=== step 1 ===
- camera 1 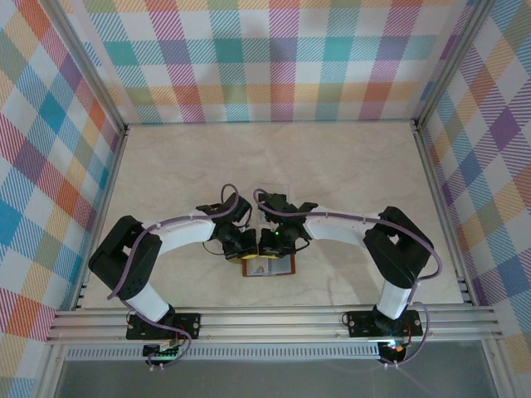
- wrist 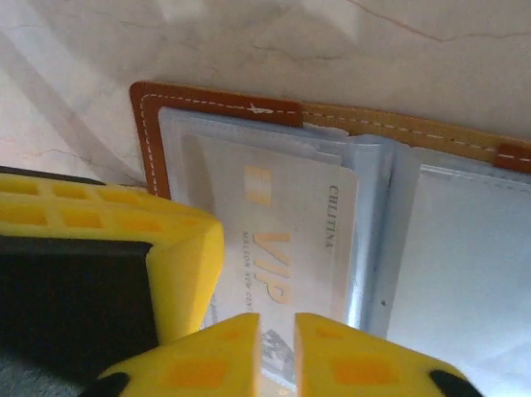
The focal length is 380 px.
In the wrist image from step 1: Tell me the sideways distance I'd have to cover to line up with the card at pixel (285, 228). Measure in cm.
right by 0.2
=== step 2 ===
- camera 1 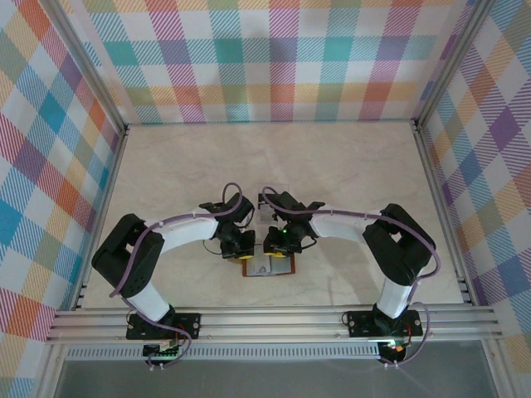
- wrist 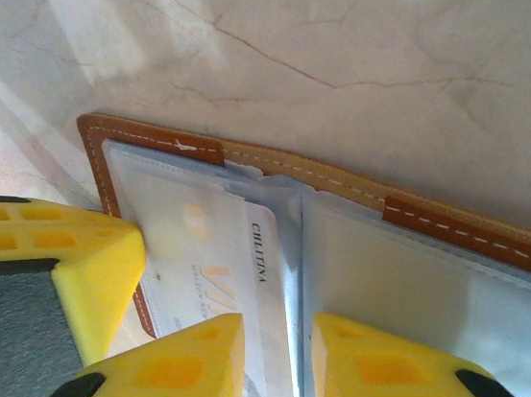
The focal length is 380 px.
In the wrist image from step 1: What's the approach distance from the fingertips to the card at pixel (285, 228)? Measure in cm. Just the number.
1.9
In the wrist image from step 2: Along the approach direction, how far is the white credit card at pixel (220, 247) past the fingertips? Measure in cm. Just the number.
1.9
